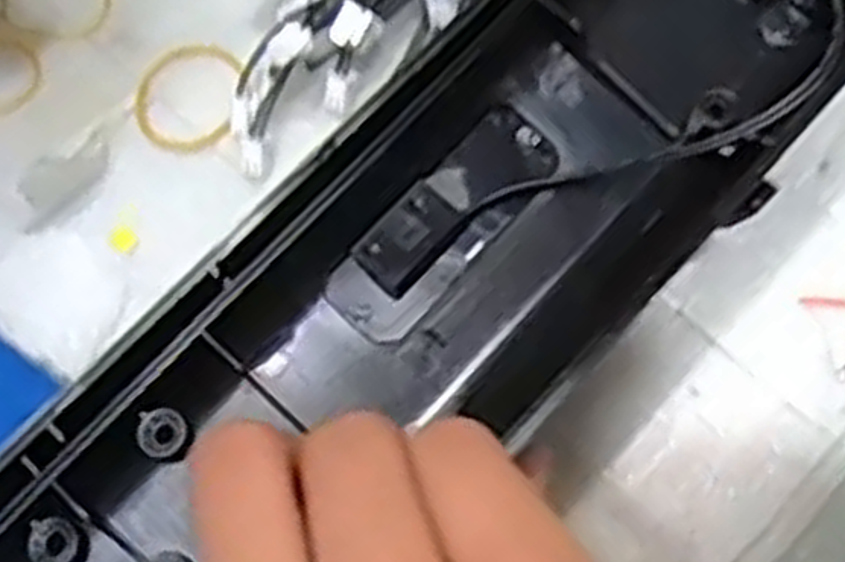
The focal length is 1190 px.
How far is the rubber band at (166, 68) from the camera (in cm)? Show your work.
Endpoints: (131, 105), (230, 105)
Actual size ≈ 2.6 cm
Apparent size = 230 - 131 = 99 px
Depth = focal length * actual size / apparent size = 1190 * 2.6 / 99 = 31.3 cm
